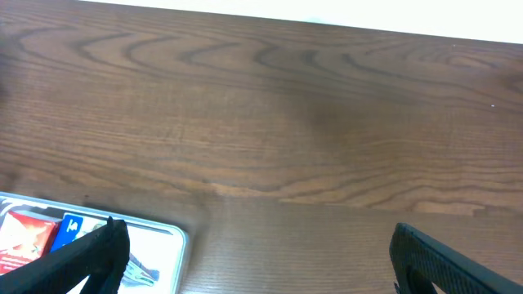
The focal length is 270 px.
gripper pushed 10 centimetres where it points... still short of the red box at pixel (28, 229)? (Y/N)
Y
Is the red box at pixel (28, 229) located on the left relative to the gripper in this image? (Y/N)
Y
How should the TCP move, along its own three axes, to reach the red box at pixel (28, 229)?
left: 31.0 centimetres, down: 17.6 centimetres and forward: 19.9 centimetres
